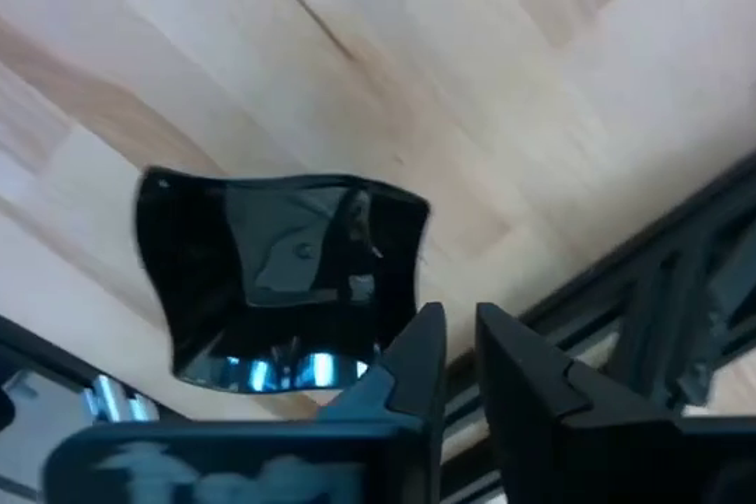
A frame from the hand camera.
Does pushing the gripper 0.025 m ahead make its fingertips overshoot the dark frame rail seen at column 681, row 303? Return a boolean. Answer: false
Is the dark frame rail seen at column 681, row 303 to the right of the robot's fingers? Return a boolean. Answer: true
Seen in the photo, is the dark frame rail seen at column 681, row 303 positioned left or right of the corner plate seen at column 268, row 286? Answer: right
